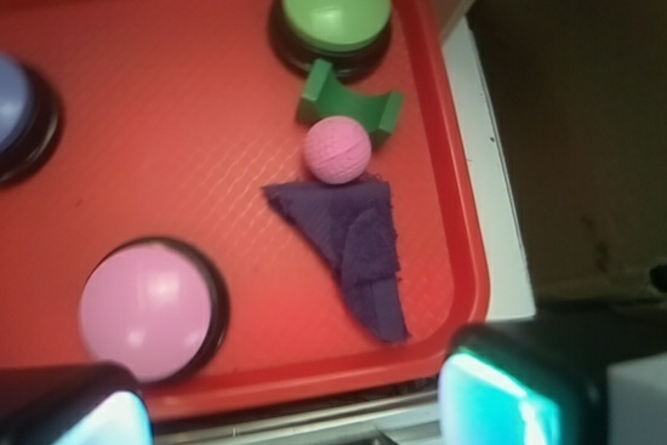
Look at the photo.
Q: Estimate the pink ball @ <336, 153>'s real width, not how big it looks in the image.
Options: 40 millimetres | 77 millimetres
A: 40 millimetres
